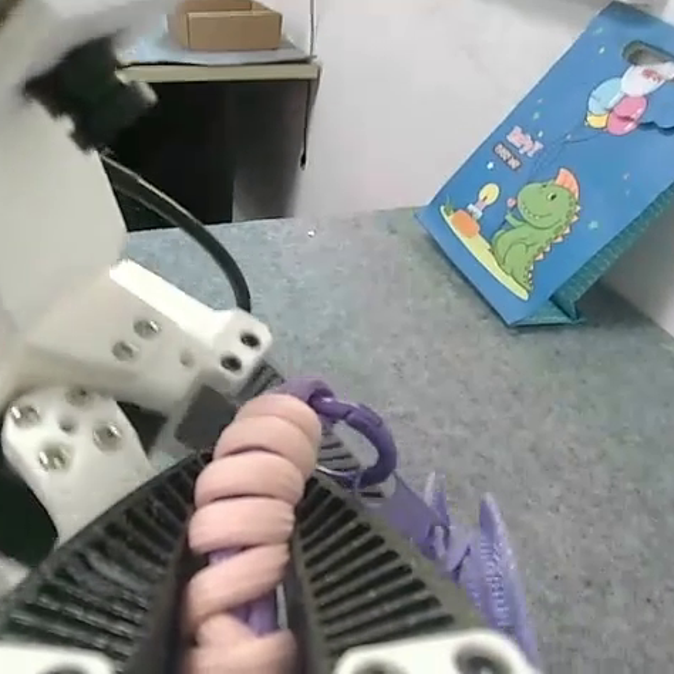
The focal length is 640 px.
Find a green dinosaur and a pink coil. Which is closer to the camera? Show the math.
Green dinosaur: at (546, 208), depth: about 54.4 cm
Pink coil: at (249, 492), depth: about 10.3 cm
Depths: 10.3 < 54.4
Answer: pink coil
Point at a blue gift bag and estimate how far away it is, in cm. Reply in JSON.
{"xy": [619, 125], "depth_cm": 51.5}
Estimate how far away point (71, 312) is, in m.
0.138
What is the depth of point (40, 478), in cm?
12.4
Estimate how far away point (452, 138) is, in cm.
74.4
